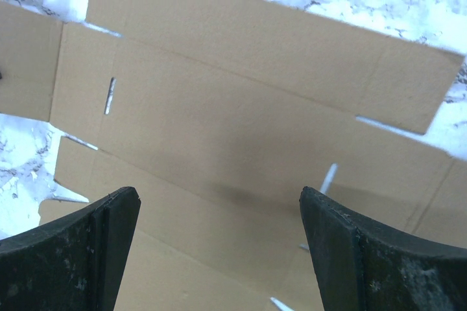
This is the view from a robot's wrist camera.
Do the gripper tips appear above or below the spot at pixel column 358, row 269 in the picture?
above
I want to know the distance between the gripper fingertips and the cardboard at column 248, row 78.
around 8.4 cm
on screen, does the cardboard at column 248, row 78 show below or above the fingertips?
above
